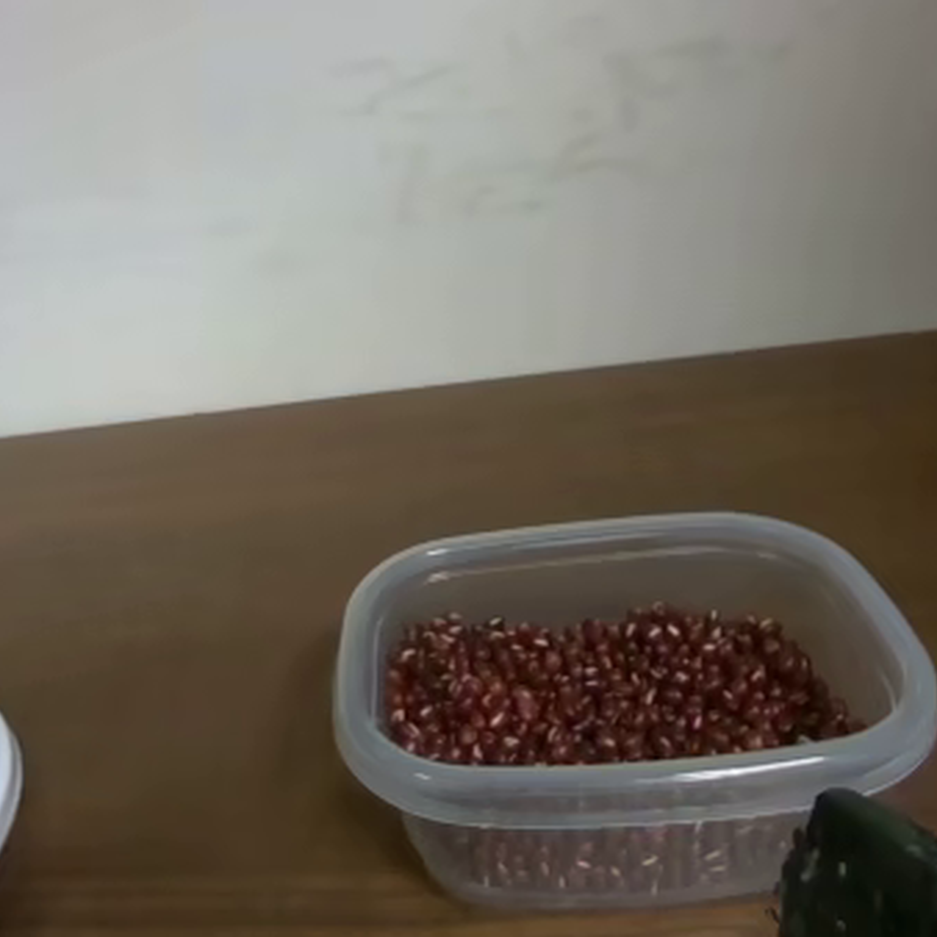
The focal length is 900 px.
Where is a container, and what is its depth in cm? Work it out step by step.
Location: (636, 833)
Opposite edges: (337, 737), (934, 688)
Size in the image = √((934 − 337)² + (737 − 688)²) = 599 px
True size ≈ 15.5 cm
Distance from the camera = focal length × true size / size in the image = 900 × 15.5 / 599 = 23.3 cm
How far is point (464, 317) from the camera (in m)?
0.605
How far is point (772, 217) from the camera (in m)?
0.569
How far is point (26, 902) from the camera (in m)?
0.298
